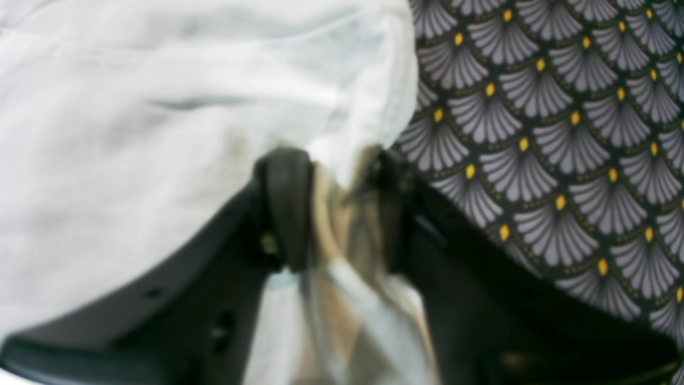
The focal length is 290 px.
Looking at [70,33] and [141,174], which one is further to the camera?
[70,33]

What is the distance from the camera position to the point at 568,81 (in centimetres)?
13.2

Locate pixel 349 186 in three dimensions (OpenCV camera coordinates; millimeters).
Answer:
(3, -2, 106)

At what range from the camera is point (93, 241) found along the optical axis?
10.8cm

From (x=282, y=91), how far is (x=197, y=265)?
0.250ft

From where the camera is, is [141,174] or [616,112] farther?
[616,112]

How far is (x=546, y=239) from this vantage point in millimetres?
118

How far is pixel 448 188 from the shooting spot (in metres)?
0.121

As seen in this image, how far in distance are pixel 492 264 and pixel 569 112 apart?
4.27 inches

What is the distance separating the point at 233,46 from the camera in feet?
0.387

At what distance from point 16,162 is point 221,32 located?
0.327 ft

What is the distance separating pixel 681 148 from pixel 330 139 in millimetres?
156

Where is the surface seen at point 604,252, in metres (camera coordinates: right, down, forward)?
(0.106, 0.024, 0.118)

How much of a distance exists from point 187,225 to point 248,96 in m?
0.054

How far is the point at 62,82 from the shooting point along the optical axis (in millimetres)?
125

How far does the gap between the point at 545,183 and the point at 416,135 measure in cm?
5.8

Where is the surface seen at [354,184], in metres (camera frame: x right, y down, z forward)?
(0.004, -0.003, 0.106)

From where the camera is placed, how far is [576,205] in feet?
0.398

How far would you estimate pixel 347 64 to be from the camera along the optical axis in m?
0.115

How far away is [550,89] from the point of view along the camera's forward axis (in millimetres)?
131
